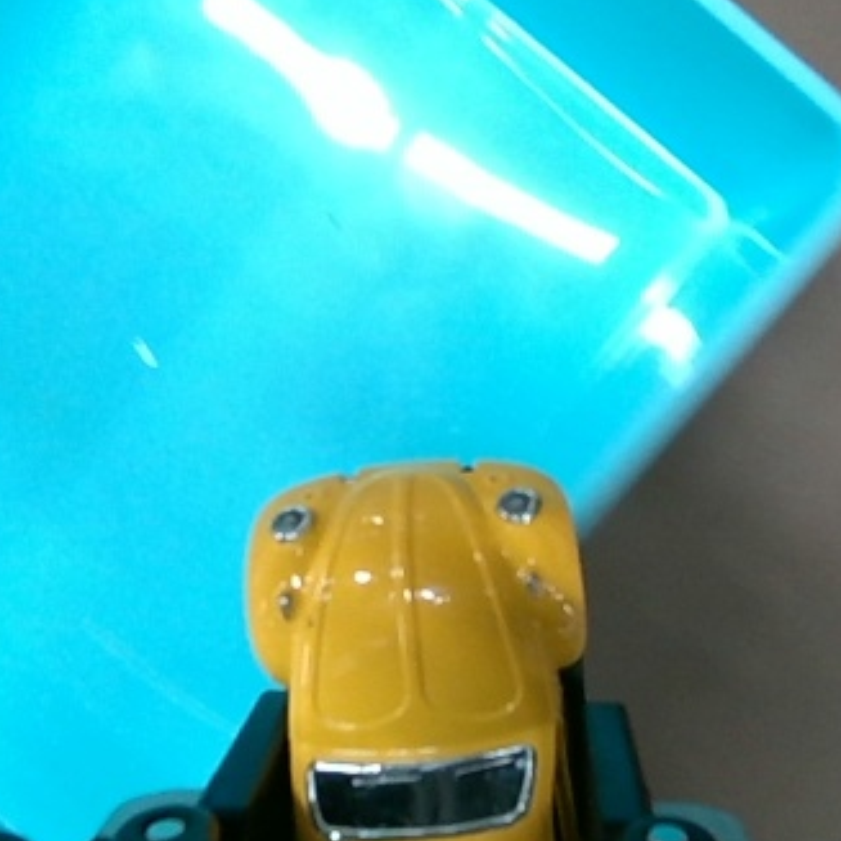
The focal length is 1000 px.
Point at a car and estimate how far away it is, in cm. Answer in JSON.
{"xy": [423, 685], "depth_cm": 13.1}
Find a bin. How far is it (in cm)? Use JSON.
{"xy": [63, 299], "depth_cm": 30.8}
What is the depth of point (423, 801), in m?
0.13
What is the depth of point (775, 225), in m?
0.24
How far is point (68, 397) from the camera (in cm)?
31.1
